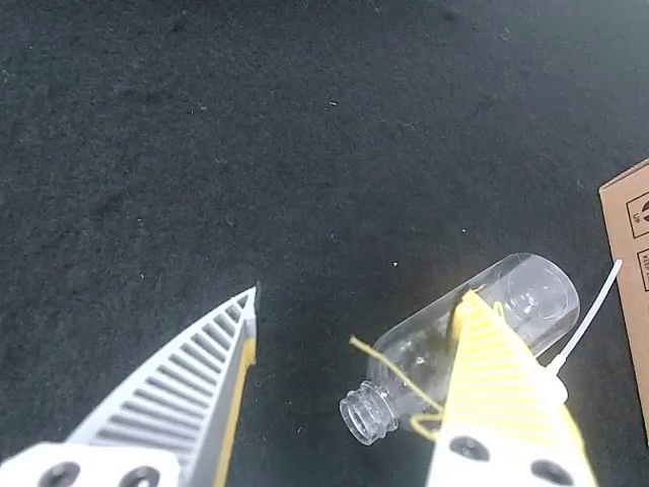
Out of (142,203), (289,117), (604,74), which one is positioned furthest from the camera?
(604,74)

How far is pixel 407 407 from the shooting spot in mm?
160

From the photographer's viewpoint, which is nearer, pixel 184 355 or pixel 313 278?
pixel 184 355

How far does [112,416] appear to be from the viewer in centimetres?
8.7

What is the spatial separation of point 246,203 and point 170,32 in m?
0.101

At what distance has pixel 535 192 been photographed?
0.854 ft

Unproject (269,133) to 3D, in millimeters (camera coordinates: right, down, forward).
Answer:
(-22, -52, 227)

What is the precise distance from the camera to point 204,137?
216 mm

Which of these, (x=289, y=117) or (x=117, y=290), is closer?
(x=117, y=290)

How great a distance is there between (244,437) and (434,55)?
23.8 centimetres

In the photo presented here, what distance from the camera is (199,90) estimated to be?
226 millimetres

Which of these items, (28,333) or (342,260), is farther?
(342,260)

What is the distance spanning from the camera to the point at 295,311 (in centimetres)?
19.4

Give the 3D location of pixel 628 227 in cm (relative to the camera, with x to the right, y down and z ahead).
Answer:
(17.4, -0.6, 25.5)

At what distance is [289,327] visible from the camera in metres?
0.191

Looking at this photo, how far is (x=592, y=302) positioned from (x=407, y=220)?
108mm

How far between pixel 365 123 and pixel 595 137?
15.7 cm

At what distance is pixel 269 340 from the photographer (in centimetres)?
18.6

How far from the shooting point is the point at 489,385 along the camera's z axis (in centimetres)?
10.0

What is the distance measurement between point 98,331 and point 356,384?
4.00 inches

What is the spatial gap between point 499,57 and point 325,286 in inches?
7.99

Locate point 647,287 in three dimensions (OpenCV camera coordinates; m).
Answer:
(0.171, 0.025, 0.236)

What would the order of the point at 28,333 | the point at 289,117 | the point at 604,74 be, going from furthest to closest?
1. the point at 604,74
2. the point at 289,117
3. the point at 28,333
